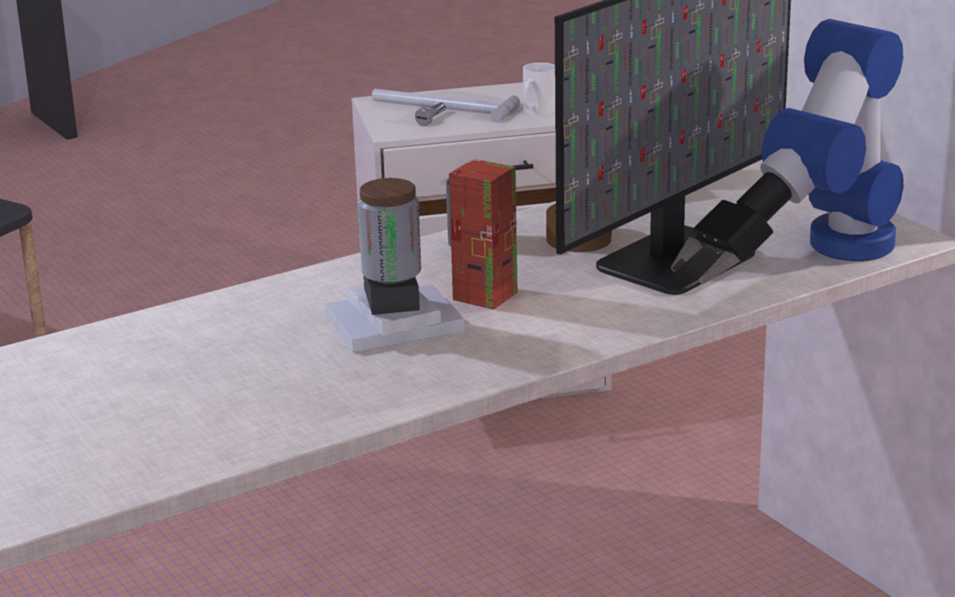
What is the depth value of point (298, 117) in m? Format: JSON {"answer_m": 5.94}
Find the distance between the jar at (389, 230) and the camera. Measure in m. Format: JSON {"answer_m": 2.56}
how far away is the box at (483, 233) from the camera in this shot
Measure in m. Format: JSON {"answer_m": 2.66}
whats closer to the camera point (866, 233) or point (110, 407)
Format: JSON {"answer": "point (110, 407)"}
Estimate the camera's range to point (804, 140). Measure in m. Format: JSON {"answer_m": 2.57}
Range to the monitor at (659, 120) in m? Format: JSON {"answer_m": 2.71}
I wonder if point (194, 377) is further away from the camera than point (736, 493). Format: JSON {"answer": false}
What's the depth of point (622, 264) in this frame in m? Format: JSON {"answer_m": 2.82}
